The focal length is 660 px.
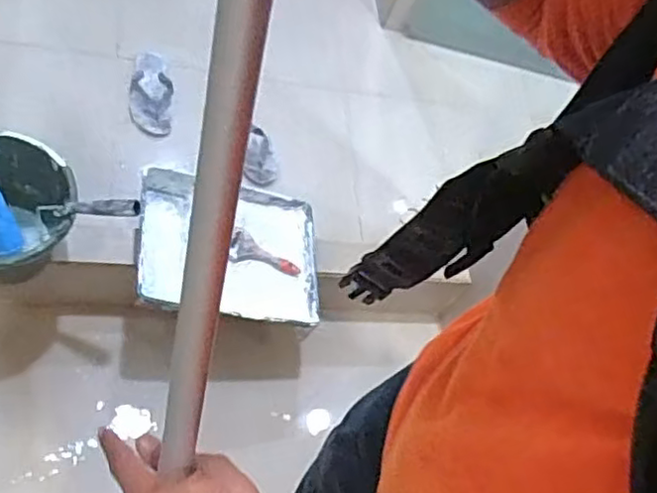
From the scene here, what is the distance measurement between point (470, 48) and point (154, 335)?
1.268m

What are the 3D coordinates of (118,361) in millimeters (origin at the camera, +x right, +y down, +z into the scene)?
(-419, 229, 1265)

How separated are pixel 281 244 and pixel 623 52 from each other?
1.033 m

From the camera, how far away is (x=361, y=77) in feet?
6.400

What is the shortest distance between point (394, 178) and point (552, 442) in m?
1.579

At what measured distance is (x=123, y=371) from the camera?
1.259 metres

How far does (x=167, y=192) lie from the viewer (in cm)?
129.9

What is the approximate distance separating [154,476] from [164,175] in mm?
919

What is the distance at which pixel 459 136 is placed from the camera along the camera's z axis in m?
1.933

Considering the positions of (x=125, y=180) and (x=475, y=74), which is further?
(x=475, y=74)

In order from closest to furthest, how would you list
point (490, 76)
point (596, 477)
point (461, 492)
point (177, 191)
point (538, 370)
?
point (596, 477), point (538, 370), point (461, 492), point (177, 191), point (490, 76)

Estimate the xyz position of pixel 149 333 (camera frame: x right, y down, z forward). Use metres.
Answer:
(-0.373, 0.182, 1.330)

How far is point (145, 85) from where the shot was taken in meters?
1.626

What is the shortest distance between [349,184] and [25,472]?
1.088m

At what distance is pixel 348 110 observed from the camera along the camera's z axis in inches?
75.29

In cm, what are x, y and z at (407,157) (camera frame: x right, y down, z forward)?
(21.3, -23.9, 189.2)

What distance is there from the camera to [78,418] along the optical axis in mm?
1200

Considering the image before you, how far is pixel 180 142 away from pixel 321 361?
1.992 ft

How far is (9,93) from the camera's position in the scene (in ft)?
5.068

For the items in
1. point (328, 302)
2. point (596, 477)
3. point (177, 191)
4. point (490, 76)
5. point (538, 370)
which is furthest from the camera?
point (490, 76)

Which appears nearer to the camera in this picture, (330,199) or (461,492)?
(461,492)

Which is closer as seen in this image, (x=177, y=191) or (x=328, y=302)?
(x=177, y=191)

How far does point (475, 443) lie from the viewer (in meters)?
0.335
